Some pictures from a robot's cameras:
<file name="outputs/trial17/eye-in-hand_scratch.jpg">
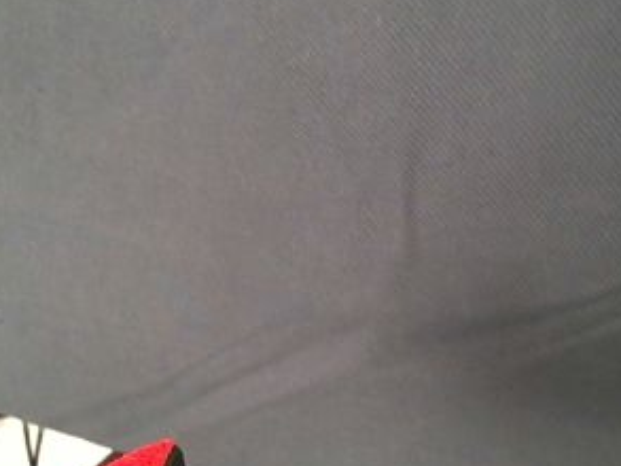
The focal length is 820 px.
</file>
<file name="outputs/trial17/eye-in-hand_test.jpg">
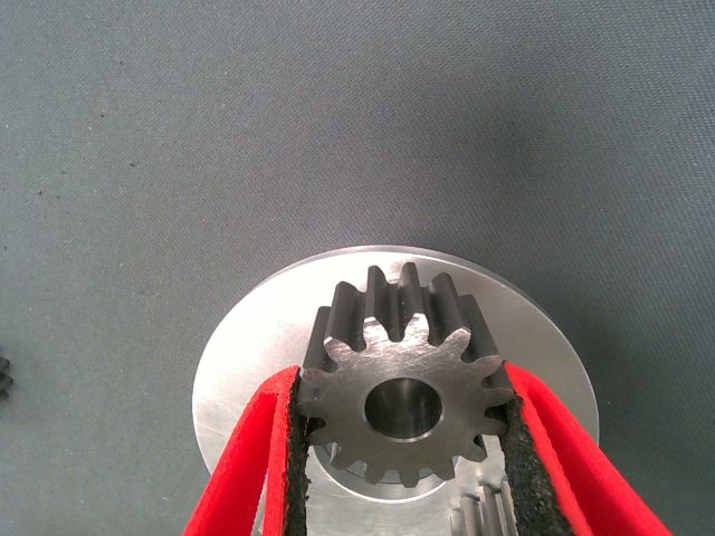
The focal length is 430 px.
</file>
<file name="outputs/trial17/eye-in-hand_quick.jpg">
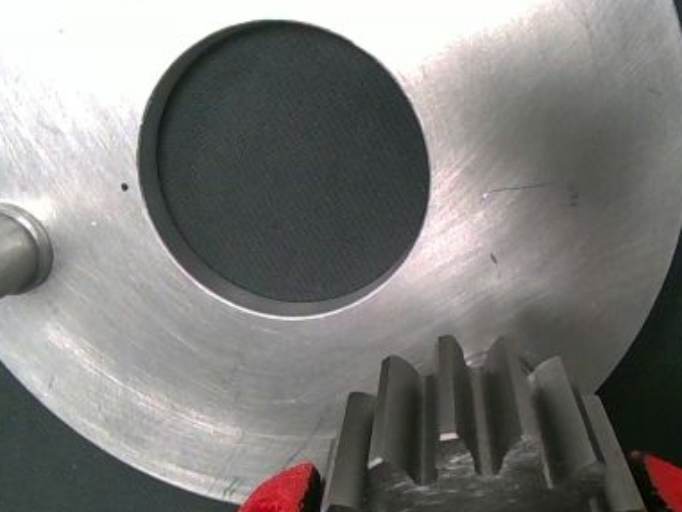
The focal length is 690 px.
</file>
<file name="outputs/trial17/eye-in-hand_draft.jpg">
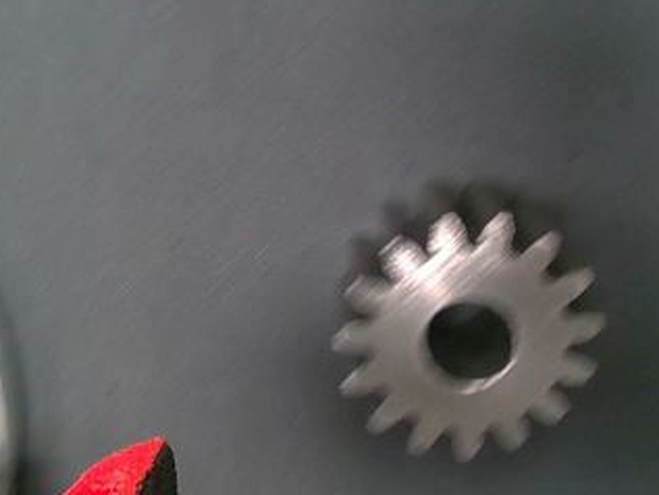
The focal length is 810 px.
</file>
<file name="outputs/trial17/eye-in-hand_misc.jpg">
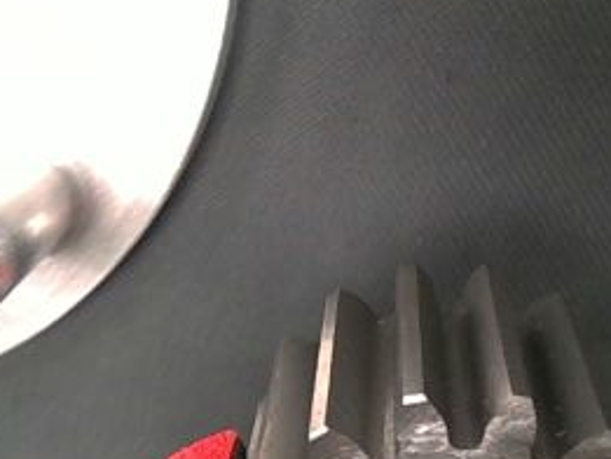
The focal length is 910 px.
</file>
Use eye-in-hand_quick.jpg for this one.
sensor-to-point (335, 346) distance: 12.1 cm.
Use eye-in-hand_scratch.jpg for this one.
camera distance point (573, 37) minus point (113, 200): -4.1 cm.
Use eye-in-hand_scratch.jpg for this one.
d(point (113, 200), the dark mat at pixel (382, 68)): 7.0 cm.
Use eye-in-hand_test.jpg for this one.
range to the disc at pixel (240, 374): 14.3 cm.
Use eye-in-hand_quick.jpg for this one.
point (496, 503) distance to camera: 7.4 cm.
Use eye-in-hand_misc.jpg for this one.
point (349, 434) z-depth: 7.6 cm.
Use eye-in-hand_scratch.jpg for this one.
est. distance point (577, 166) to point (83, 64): 10.4 cm.
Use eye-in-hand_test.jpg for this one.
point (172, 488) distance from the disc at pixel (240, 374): 7.2 cm.
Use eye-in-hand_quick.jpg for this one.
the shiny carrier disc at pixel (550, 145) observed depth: 10.6 cm.
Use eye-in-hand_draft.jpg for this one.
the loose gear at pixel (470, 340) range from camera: 14.4 cm.
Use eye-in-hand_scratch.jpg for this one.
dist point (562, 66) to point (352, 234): 5.5 cm.
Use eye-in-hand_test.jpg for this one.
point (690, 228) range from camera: 11.6 cm.
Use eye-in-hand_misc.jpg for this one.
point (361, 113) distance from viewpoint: 11.7 cm.
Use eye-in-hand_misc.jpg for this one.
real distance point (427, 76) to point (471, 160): 1.3 cm.
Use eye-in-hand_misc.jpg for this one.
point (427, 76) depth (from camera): 11.4 cm.
